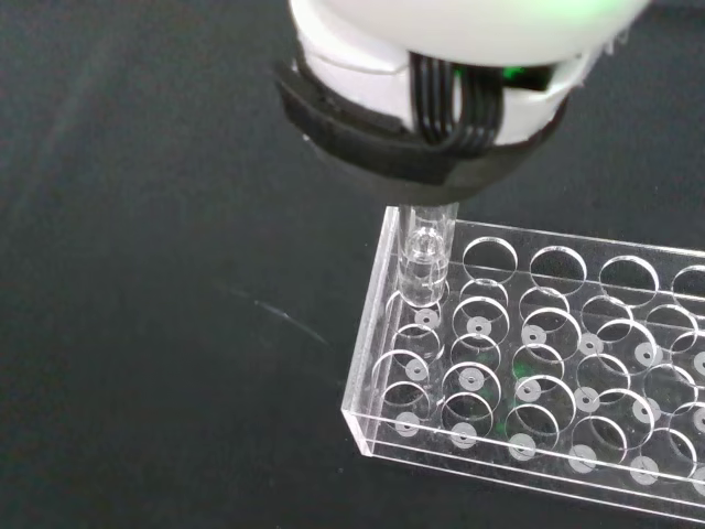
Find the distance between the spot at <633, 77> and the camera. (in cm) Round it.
36 centimetres

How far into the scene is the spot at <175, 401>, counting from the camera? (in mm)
309 millimetres

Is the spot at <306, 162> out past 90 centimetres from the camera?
no

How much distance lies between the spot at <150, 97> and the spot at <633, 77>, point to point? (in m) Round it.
0.27 metres

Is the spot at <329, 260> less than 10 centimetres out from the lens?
no

